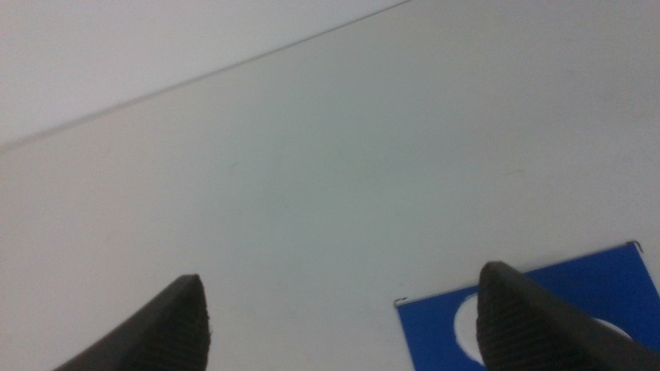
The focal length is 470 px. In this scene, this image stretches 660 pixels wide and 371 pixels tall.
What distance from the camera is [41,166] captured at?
544mm

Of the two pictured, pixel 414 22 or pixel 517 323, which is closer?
pixel 517 323

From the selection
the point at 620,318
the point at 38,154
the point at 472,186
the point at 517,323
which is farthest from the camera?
the point at 38,154

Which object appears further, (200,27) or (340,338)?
(200,27)

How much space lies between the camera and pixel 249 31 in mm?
487

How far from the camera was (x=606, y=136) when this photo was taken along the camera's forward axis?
42.3 cm

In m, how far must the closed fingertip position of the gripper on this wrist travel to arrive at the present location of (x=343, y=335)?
0.31

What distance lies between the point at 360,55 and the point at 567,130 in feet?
0.72

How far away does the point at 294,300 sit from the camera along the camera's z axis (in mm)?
432

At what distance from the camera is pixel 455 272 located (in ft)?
1.34

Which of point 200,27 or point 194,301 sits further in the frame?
point 200,27

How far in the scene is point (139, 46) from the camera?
463mm

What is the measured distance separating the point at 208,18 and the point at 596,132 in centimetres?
37.7

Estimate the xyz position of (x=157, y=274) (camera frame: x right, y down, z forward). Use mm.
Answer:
(-172, 89, 468)

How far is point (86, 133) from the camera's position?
0.55 metres

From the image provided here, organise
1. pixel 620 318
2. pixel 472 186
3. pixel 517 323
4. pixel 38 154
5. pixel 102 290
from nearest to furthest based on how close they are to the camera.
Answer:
pixel 517 323 < pixel 620 318 < pixel 472 186 < pixel 102 290 < pixel 38 154

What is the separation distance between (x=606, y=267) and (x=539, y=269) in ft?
0.17

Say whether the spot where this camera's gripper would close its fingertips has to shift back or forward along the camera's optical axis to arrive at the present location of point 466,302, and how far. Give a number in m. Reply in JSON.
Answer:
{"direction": "forward", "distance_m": 0.278}

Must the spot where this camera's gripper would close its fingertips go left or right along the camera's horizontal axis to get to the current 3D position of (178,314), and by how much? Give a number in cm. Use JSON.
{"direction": "left", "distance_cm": 3.6}

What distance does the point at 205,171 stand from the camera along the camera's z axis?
497mm

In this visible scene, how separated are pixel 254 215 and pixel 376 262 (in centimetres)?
13.2

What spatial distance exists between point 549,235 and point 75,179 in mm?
492

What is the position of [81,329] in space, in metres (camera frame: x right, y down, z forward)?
(-0.245, 0.142, 0.464)

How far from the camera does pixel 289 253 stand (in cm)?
44.8

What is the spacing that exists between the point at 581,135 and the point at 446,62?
0.15 metres

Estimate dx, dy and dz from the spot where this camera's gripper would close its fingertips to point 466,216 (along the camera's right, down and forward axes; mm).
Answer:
(120, -3, 305)

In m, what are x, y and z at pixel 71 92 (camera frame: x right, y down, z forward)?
(-0.272, -0.099, 0.496)
